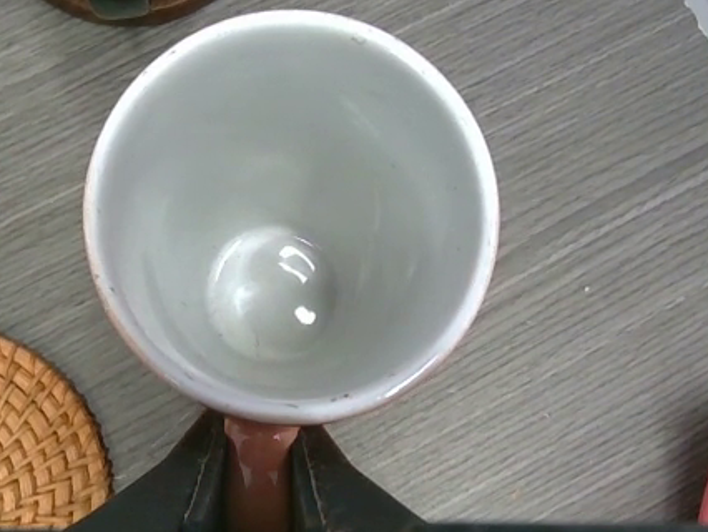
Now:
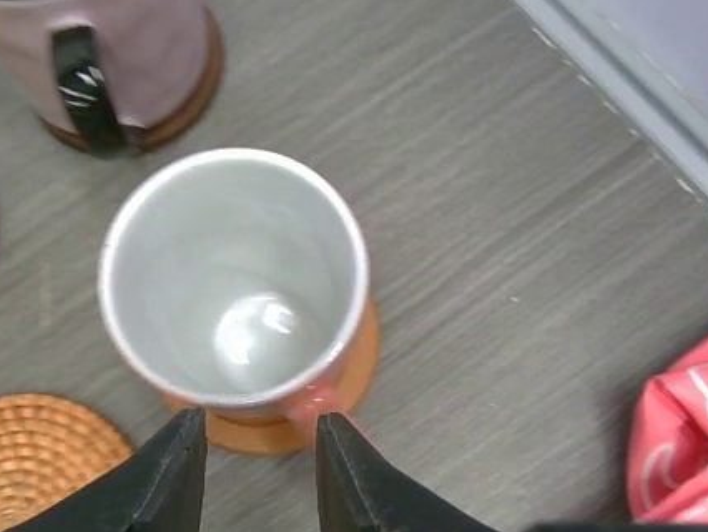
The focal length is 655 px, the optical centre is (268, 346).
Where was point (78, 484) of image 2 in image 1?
[12, 454]
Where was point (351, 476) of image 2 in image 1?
on the gripper
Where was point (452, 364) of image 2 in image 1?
[504, 359]
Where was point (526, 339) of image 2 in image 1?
[594, 340]
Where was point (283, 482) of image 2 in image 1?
hidden
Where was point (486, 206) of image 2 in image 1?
[567, 168]
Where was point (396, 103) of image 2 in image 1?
[475, 18]
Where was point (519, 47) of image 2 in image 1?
out of view
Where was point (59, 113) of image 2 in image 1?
out of view
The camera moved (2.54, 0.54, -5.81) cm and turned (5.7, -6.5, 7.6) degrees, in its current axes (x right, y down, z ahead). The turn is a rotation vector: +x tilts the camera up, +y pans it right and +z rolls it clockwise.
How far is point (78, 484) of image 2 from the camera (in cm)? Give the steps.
Same point in image 1: (12, 454)
Lens distortion: small
Corrected for the turn = (12, 454) rotated by (-5.7, 6.5, -7.6) degrees = (110, 545)
Parallax in y = 545 − 484 = 61 px
Pixels from centre = 545 − 346 = 199 px
Depth = (focal length × move down − pixels from centre × move ahead) ÷ parallax = (655 × 0.54 − 199 × (-5.81)) ÷ 61 = (353.7 − (-1156.19)) ÷ 61 = 1509.89 ÷ 61 = 24.8 cm
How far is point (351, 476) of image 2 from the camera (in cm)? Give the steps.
Same point in image 1: it moves with the camera, so can't triangulate
Depth ≈ 10.1 cm
